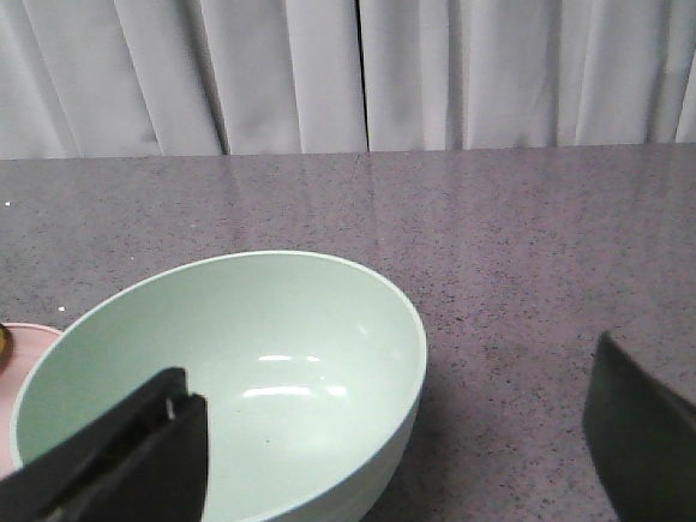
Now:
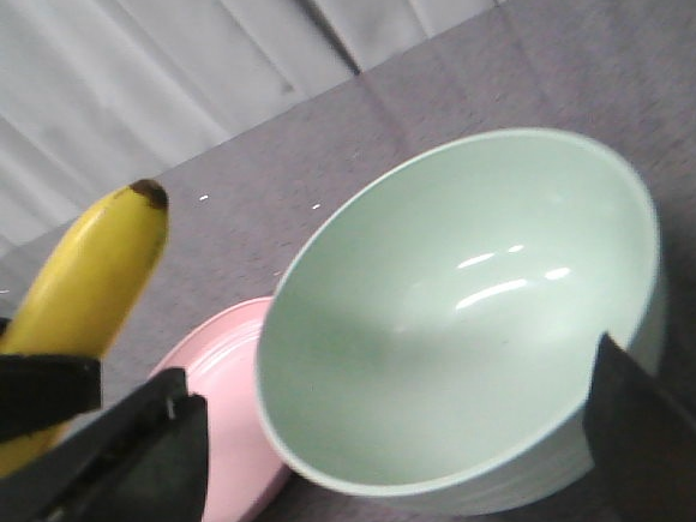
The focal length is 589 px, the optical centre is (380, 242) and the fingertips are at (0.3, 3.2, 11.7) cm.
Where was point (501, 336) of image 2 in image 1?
[265, 434]
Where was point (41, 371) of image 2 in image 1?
out of view
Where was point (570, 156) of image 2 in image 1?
[384, 298]
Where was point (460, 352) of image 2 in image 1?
[223, 438]
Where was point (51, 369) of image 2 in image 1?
out of view
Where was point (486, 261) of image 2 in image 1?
[282, 361]
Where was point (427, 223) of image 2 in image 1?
[244, 312]
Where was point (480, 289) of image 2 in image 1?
[267, 386]
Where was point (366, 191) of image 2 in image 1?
[193, 266]
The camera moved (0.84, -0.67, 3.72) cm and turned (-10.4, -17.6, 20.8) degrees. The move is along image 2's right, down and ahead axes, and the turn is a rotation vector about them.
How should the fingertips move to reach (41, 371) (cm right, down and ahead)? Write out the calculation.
In image 1: out of view, so can't triangulate
Estimated depth: about 21.7 cm
Right of the camera: about -12.3 cm
Down from the camera: about 4.7 cm
From the fingertips = (right, down, depth) - fingertips = (-12.3, 4.7, 21.7) - (0.3, 3.2, 11.7) = (-12.6, 1.5, 10.0) cm
If I closed now, would that point be between the fingertips? no
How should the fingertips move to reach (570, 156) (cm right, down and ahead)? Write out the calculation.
In image 1: (384, 298)
Lens distortion: small
Corrected for the turn = (384, 298) rotated by (10.4, 17.6, -20.8) degrees = (569, 153)
Parallax in y = 153 - 156 = -3 px, too small to triangulate
Estimated depth: about 28.5 cm
Right of the camera = (x - centre x) * depth / focal length = (570 - 380) * 28.5 / 589 = 9.2 cm
Down from the camera = (y - centre y) * depth / focal length = (156 - 242) * 28.5 / 589 = -4.2 cm
From the fingertips = (right, down, depth) - fingertips = (9.2, -4.2, 28.5) - (0.3, 3.2, 11.7) = (8.9, -7.4, 16.8) cm
If I closed now, would that point be between the fingertips? no
